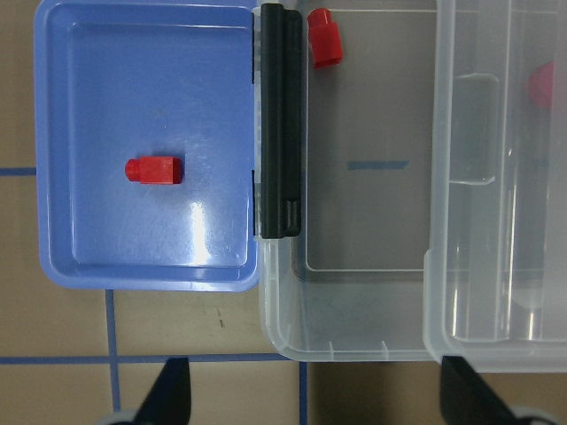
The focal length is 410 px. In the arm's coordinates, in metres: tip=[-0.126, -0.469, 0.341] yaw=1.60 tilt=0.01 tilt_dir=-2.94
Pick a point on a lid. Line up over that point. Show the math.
Lid: at (140, 77)
Spot straight below the gripper: (296, 235)
Offset right in the picture ~ -0.183 m
Offset up in the picture ~ 0.189 m
Picture right, in the arm's axes = (cos(yaw), sin(yaw)) = (cos(1.60), sin(1.60)) = (-0.029, 1.000)
Picture up, in the arm's axes = (-sin(yaw), cos(yaw)) = (-1.000, -0.029)
Move = offset right * picture right + offset up * picture up = -0.183 * (-0.029, 1.000) + 0.189 * (-1.000, -0.029) = (-0.184, -0.188) m
New position = tip + move = (-0.126, -0.469) + (-0.184, -0.188) = (-0.310, -0.657) m
Length of the move = sqrt((-0.184)**2 + (-0.188)**2) = 0.263 m
Already lined up (within 0.02 m)? 0.263 >= 0.02, so no
